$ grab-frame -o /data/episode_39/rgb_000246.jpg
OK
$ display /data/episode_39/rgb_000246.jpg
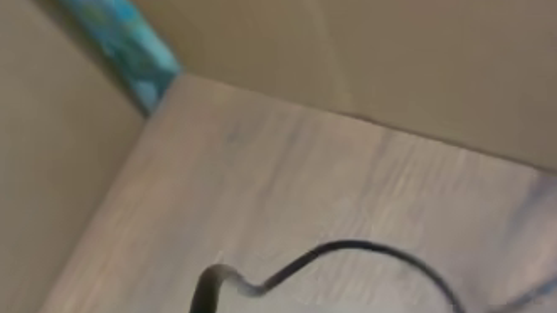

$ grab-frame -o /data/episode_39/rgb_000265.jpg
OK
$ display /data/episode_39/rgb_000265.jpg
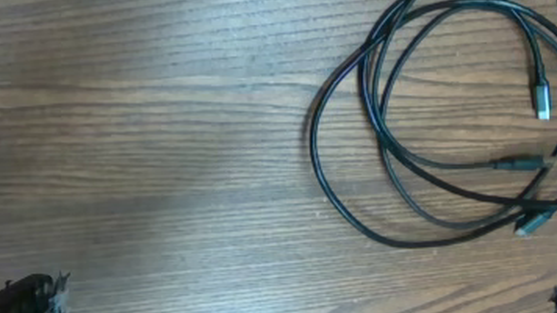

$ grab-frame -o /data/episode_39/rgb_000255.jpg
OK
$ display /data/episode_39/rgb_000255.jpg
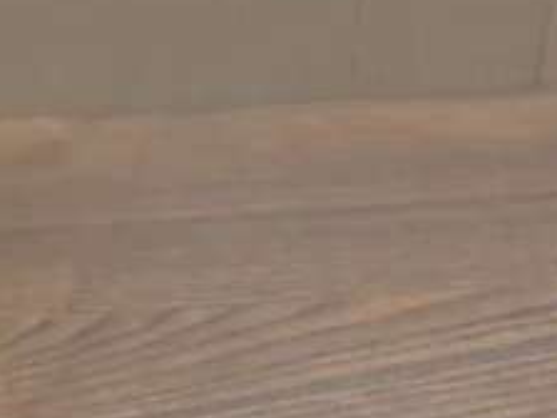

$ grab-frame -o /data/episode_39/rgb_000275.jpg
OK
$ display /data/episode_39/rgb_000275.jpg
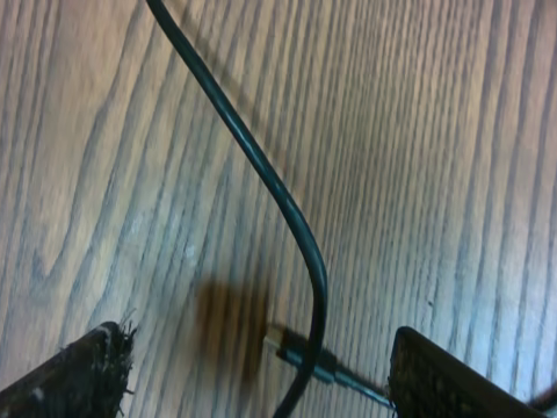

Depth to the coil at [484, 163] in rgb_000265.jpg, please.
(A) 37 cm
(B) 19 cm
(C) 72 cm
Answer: A
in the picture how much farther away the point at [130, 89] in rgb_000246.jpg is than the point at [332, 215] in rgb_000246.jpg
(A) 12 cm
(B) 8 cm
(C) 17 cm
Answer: B
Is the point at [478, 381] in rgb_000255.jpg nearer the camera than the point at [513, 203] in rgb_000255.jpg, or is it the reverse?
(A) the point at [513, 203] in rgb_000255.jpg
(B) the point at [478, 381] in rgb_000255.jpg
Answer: B
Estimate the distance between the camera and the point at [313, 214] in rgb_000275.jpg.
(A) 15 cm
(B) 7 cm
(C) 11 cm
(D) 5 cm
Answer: A
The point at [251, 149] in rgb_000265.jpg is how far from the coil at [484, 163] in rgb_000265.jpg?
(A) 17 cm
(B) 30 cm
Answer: A
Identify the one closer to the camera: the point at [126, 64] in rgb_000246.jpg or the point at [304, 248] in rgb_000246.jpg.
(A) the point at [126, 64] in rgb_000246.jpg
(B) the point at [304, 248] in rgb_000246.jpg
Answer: B
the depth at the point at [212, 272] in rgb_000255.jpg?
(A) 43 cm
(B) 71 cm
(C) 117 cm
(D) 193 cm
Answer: A
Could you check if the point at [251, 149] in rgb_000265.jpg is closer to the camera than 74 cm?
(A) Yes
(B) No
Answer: A
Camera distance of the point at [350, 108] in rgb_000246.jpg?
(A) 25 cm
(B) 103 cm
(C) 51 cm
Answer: C
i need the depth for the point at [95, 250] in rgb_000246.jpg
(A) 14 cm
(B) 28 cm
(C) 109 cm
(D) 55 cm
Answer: D
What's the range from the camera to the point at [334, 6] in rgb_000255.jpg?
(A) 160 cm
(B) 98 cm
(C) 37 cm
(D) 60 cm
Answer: D
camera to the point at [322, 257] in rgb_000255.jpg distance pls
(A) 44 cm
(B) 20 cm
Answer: A
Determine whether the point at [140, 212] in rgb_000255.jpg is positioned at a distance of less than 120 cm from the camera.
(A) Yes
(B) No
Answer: A
